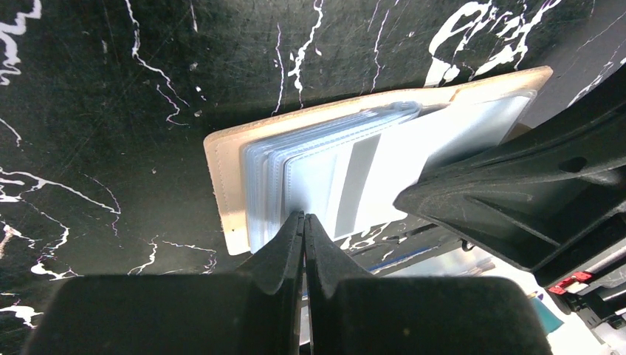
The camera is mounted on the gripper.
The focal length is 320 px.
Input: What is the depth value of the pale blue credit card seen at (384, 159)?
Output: 14.3 cm
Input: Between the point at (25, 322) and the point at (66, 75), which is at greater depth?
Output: the point at (25, 322)
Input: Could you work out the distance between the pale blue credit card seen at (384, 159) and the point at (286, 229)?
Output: 5.7 cm
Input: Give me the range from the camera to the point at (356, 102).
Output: 11.8 cm
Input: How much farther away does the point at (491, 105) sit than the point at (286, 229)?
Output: 3.1 cm
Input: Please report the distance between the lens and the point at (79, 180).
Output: 10.2 cm
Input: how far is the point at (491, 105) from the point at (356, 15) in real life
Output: 9.2 cm
